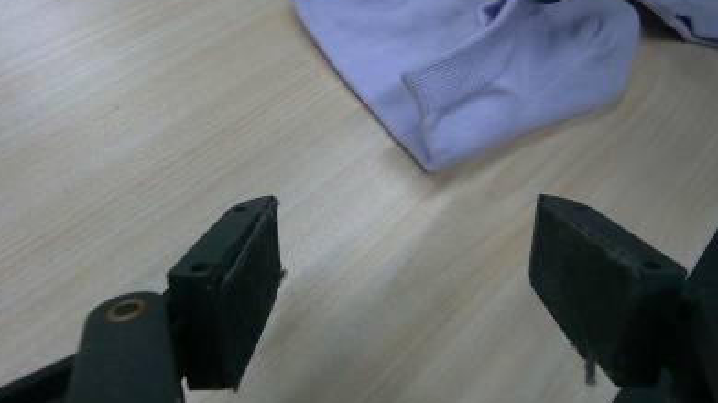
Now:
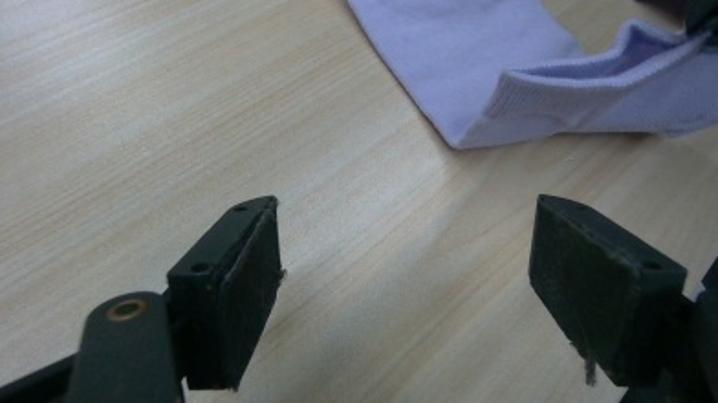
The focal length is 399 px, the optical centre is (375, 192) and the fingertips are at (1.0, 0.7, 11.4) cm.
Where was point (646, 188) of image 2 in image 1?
[620, 203]
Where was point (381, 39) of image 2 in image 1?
[345, 64]
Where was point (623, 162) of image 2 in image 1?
[593, 179]
